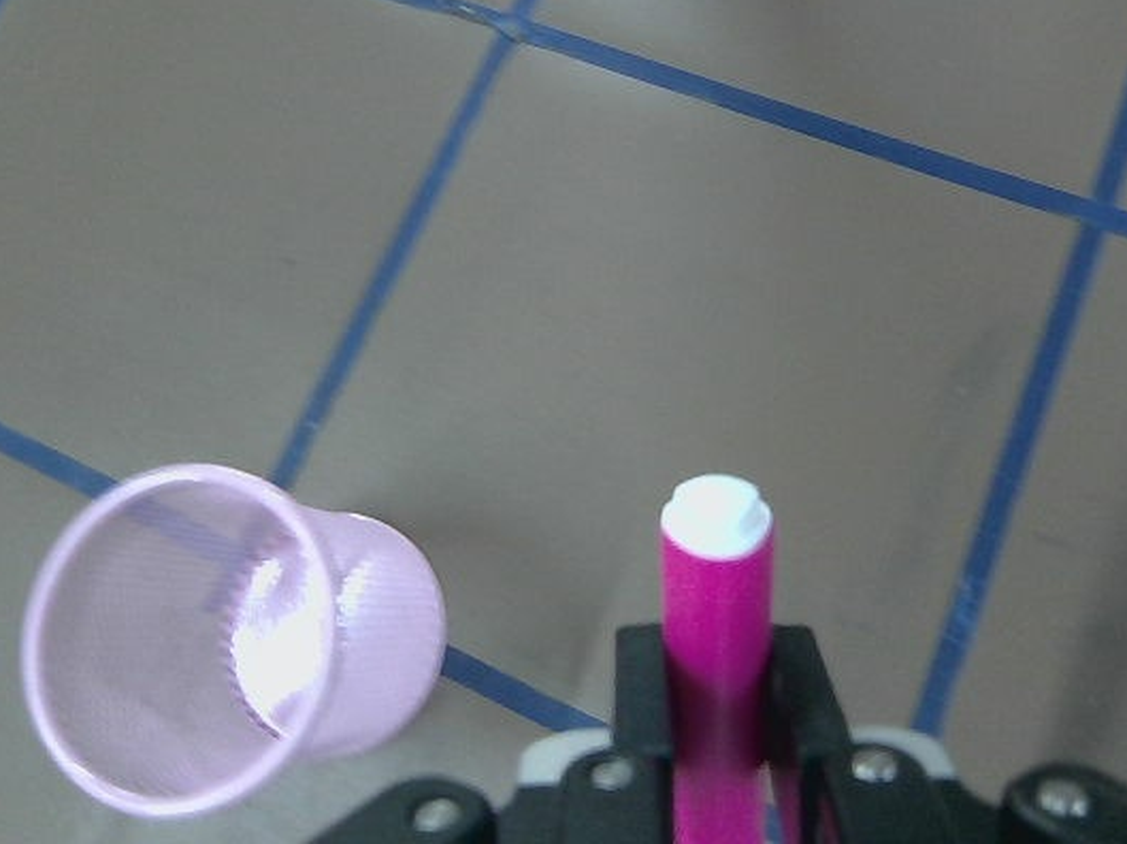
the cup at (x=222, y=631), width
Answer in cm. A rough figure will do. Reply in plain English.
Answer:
The real-world width of the cup at (x=222, y=631) is close to 9 centimeters.
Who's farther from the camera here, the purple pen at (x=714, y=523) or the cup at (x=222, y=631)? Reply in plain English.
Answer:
Looking at the purple pen at (x=714, y=523) and the cup at (x=222, y=631), the one further back is the cup.
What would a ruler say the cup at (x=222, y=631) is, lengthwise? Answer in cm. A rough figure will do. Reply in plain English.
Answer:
The longest measurement of the cup at (x=222, y=631) is around 12 centimeters.
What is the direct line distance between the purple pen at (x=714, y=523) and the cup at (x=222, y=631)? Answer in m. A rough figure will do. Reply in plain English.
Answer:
The purple pen at (x=714, y=523) and the cup at (x=222, y=631) are 0.28 meters apart.
